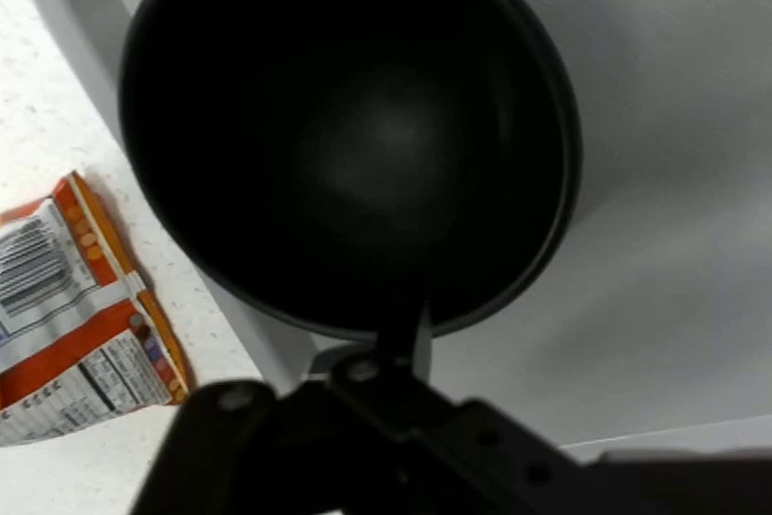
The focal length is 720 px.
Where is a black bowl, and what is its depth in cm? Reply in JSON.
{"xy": [348, 115], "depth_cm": 23.3}
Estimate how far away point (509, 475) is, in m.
0.083
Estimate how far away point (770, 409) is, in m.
0.296
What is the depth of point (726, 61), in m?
0.227
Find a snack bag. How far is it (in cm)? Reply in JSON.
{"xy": [20, 315], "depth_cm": 26.5}
